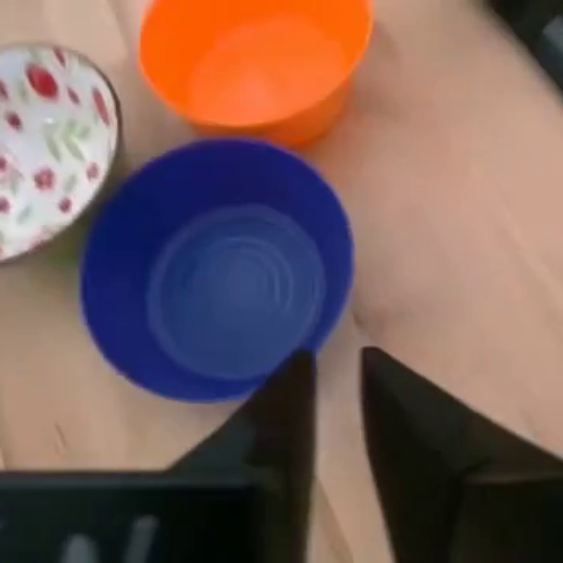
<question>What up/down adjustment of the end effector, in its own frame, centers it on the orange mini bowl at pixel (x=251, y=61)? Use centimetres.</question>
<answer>7.9 cm up</answer>
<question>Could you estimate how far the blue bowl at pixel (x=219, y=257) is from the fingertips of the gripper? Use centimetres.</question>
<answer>approximately 16.3 cm</answer>
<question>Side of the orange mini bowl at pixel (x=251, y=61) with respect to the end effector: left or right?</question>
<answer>left</answer>
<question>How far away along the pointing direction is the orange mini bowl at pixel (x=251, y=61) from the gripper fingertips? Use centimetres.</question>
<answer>approximately 23.4 cm</answer>
